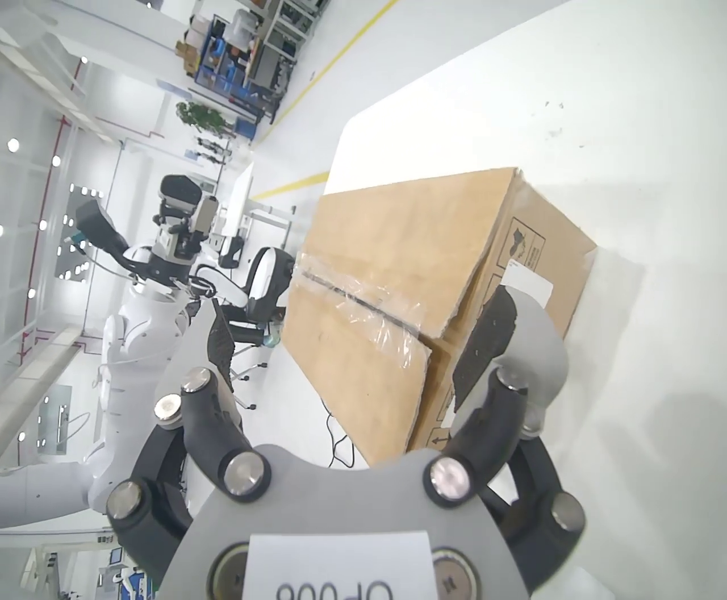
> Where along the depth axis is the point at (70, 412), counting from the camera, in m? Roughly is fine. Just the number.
4.87
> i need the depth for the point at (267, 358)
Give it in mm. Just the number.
2524
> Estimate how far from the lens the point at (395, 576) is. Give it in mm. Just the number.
43
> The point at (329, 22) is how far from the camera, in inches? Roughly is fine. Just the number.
124
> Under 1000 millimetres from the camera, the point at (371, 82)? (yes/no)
No.
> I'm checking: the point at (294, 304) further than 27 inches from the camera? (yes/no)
No.
